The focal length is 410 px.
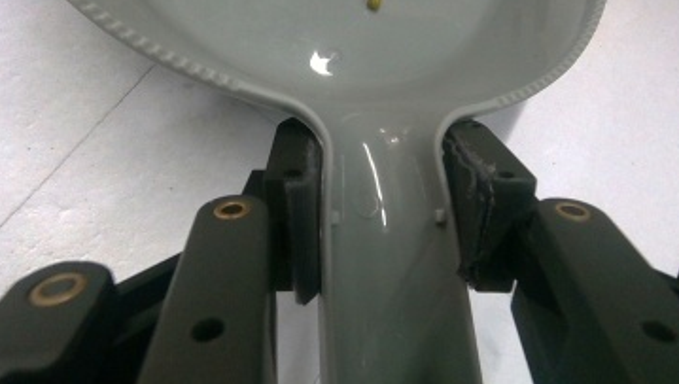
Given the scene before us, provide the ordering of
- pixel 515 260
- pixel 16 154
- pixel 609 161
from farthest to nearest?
pixel 609 161 > pixel 16 154 > pixel 515 260

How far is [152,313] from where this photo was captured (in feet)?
0.227

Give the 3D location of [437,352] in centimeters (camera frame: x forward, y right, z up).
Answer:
(8.0, 1.9, -3.1)

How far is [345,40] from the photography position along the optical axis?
12.8cm

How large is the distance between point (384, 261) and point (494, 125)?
0.280ft

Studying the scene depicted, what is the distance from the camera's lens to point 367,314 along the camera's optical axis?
0.276ft

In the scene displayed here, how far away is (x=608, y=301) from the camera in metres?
0.057

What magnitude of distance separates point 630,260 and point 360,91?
8.3cm

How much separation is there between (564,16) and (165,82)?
123 millimetres

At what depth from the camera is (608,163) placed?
0.158 m

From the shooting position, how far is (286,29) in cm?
12.4

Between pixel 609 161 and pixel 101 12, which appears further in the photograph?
pixel 609 161

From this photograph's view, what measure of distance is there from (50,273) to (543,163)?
150mm

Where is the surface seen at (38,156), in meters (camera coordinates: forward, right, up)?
(0.111, -0.080, 0.010)

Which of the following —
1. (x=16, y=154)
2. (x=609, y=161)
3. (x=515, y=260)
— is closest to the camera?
(x=515, y=260)

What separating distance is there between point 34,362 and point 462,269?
7.3 cm

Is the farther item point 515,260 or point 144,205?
point 144,205

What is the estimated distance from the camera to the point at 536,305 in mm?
73

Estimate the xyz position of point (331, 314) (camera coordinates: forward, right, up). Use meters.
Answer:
(0.085, -0.001, -0.025)

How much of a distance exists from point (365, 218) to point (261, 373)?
0.047 metres

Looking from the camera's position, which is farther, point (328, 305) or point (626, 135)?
point (626, 135)

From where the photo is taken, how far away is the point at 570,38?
4.57 inches

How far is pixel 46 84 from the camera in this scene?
0.114m
